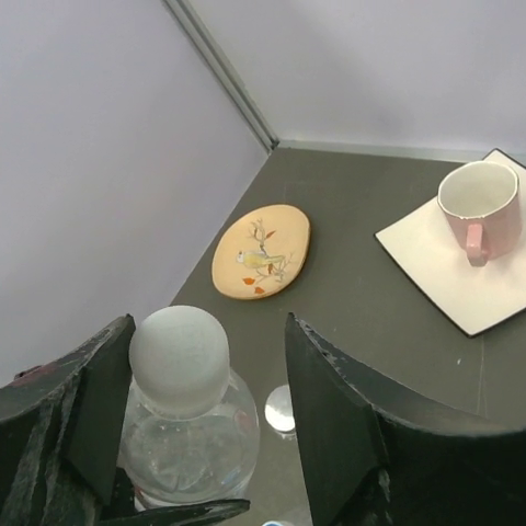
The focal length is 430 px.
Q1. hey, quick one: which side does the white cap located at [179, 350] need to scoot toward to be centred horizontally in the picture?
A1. right

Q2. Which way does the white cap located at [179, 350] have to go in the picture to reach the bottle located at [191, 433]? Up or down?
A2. down

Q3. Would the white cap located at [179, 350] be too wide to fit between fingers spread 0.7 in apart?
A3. yes

